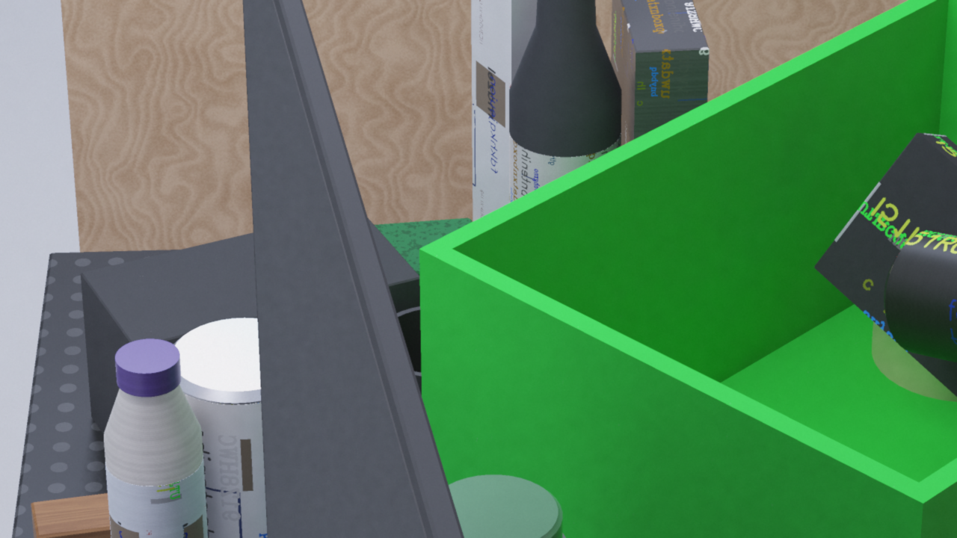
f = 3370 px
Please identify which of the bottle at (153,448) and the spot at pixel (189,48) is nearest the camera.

the bottle at (153,448)

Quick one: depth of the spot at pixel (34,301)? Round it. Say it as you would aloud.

three hundred thirty-nine centimetres

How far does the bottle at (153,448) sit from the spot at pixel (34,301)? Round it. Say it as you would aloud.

one hundred eighty-five centimetres

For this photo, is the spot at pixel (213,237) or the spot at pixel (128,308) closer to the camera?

the spot at pixel (128,308)

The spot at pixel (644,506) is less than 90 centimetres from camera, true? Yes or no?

no

